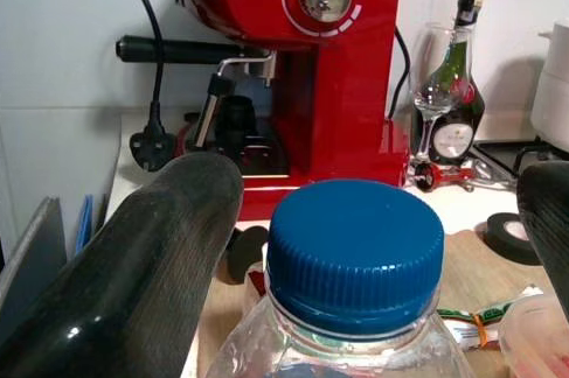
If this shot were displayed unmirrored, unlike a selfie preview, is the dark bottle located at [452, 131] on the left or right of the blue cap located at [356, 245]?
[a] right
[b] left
a
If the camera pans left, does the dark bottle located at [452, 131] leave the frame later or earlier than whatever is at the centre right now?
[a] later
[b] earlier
b
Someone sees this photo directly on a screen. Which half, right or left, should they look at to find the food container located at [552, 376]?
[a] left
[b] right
b
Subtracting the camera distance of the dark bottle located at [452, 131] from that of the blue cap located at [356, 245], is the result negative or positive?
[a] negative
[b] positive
a
